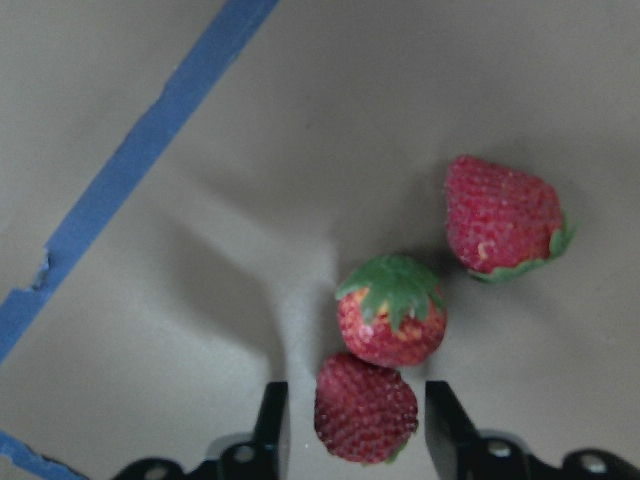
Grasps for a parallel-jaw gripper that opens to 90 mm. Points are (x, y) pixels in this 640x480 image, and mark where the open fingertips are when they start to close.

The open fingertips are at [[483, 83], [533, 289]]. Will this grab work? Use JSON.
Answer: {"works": true}

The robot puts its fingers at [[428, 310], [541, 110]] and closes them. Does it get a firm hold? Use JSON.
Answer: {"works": false, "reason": "blocked"}

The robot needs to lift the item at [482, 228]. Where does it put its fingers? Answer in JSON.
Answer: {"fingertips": [[488, 99], [494, 308]]}

